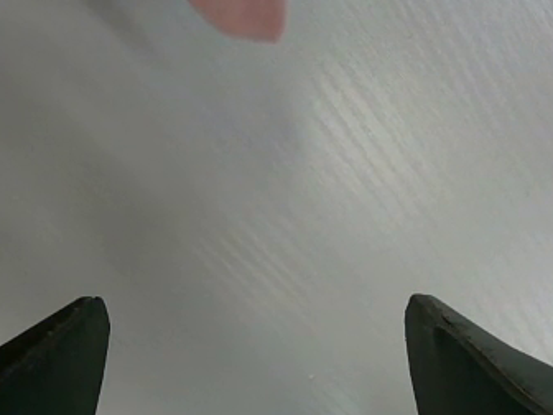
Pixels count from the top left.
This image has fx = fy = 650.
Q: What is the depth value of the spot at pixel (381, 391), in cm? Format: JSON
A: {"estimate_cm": 25}
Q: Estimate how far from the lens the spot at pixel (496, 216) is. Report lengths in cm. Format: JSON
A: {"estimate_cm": 23}
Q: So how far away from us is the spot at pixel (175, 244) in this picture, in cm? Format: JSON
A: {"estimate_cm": 22}
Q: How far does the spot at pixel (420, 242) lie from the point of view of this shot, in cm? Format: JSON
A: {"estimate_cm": 23}
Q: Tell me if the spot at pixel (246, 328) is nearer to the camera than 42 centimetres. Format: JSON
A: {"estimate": true}
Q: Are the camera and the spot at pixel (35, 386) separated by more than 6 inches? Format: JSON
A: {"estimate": false}
